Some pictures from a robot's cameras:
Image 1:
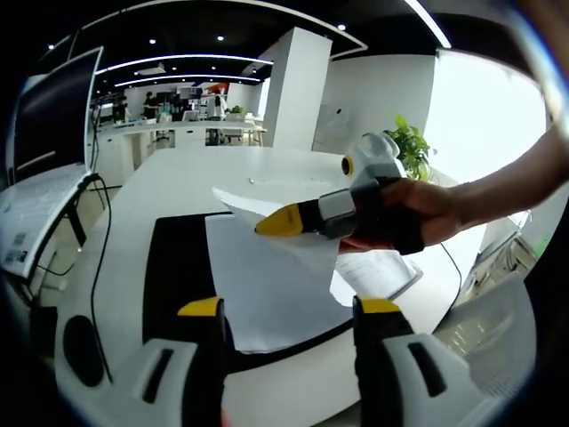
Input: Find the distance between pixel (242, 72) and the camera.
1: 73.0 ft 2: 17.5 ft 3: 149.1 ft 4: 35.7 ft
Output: 2
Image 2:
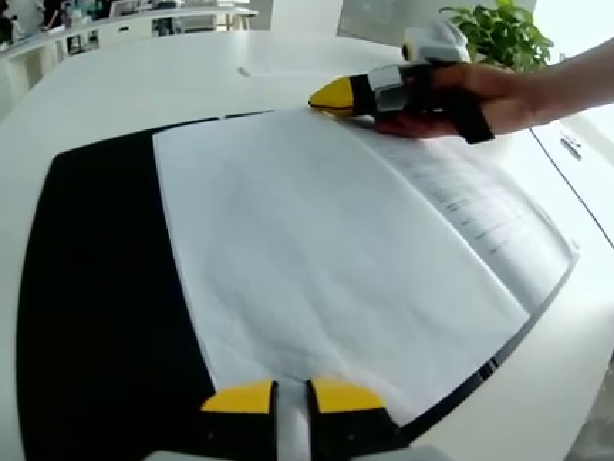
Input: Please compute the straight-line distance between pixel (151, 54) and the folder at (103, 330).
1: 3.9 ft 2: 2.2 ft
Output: 2
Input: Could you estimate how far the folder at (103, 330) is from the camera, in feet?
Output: 0.4 ft
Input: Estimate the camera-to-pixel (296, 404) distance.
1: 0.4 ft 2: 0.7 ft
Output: 1
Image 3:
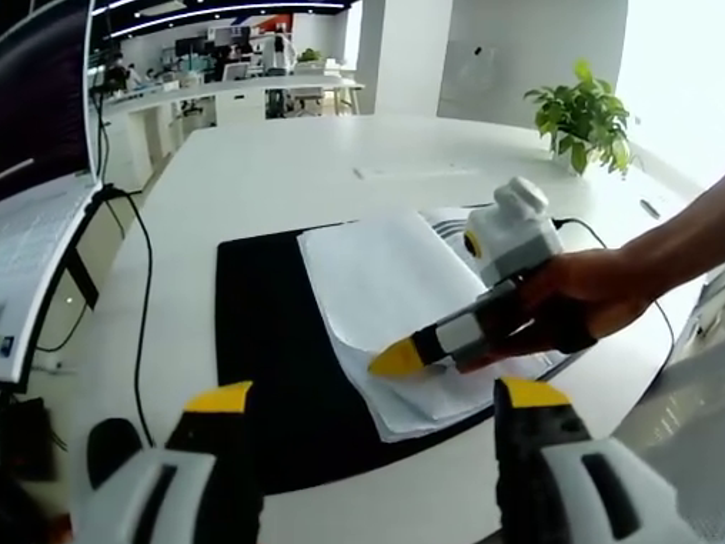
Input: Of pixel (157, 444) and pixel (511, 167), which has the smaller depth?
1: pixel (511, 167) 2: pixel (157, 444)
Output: 2
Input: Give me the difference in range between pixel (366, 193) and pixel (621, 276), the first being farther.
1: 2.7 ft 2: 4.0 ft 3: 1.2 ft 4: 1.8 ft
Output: 3
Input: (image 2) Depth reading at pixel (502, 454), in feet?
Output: 0.3 ft
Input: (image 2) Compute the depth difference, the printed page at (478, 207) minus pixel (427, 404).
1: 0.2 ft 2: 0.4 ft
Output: 2
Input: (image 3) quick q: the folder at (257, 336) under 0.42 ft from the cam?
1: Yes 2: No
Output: 2
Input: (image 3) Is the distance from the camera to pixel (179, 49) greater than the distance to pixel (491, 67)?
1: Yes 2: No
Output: 1
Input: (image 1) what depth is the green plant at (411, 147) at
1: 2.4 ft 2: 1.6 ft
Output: 1
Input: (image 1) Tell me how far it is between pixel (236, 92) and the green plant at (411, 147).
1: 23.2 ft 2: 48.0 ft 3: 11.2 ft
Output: 1
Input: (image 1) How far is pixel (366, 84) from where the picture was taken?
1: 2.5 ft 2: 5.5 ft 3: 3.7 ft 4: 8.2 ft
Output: 4
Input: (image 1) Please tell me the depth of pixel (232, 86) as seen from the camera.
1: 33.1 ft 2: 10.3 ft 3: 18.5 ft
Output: 3
